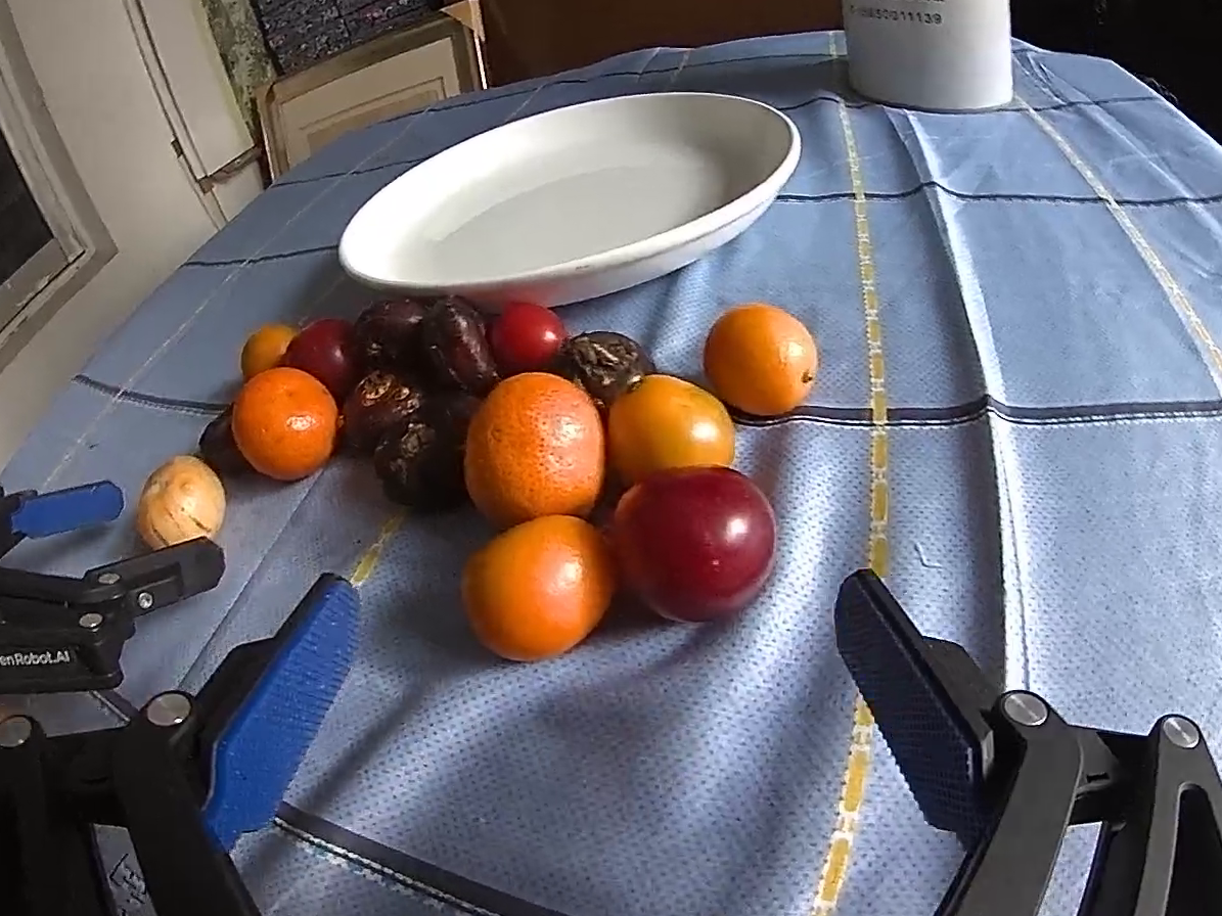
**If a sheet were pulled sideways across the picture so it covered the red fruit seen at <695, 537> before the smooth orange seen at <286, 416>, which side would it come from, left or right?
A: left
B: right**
B: right

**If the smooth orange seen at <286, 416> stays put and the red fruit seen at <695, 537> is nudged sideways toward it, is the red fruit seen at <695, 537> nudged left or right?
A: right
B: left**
B: left

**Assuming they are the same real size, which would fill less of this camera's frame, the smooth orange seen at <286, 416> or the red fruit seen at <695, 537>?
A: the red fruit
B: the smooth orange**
B: the smooth orange

